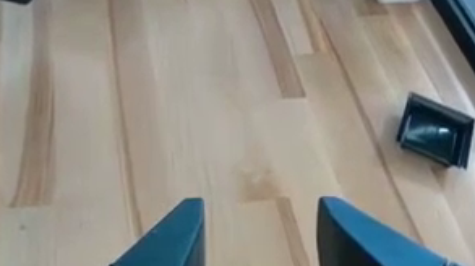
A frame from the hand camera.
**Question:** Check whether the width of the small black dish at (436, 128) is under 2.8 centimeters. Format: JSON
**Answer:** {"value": false}

